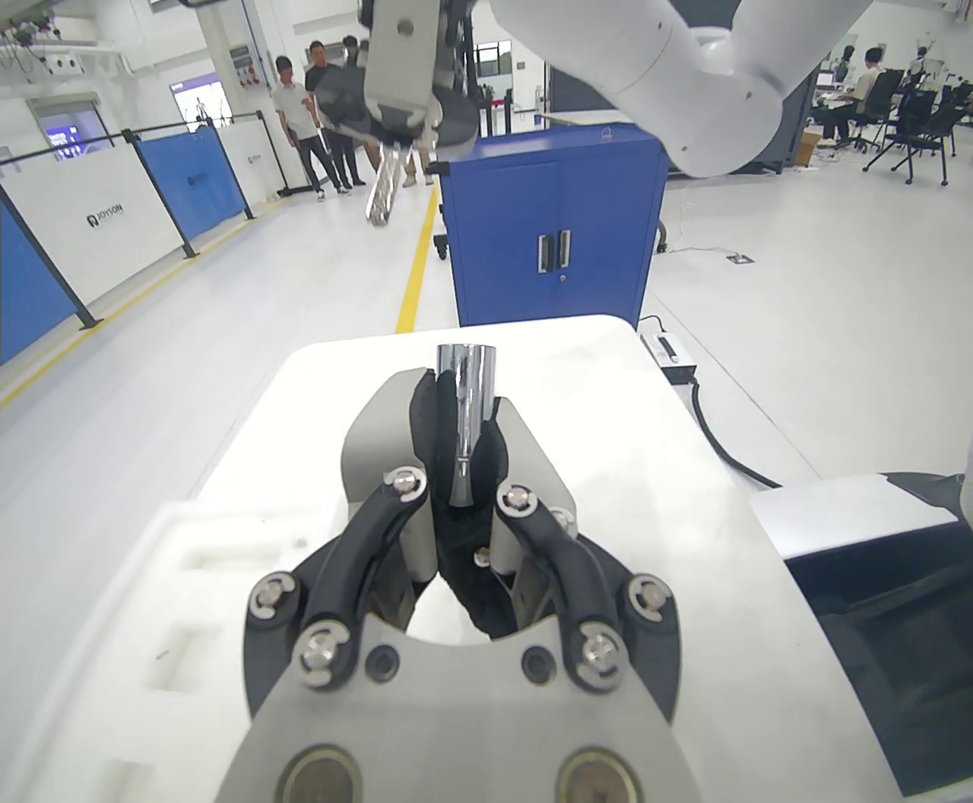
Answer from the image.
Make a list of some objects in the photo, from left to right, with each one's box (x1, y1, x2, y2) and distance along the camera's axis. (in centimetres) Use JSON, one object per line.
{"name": "white barrier panel", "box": [2, 144, 182, 303], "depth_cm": 255.4}
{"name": "white foam tray", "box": [8, 502, 334, 803], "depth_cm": 24.0}
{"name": "blue barrier panel", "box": [138, 126, 245, 240], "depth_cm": 351.1}
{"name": "white barrier panel", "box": [216, 119, 284, 207], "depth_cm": 428.6}
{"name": "blue metal cabinet", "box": [441, 125, 669, 326], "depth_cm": 101.7}
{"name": "white power adapter box", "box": [640, 332, 697, 386], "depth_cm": 143.3}
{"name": "cardboard box", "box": [794, 131, 822, 167], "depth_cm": 344.3}

